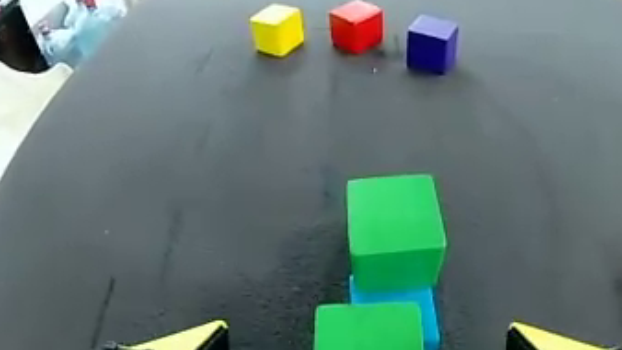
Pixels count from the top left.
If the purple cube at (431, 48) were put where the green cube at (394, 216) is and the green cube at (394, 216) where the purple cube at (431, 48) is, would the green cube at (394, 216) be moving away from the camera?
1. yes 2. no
1.
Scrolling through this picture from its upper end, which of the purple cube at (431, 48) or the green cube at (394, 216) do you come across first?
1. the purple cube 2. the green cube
1.
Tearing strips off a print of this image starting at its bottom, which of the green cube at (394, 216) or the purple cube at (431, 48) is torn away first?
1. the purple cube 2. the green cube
2.
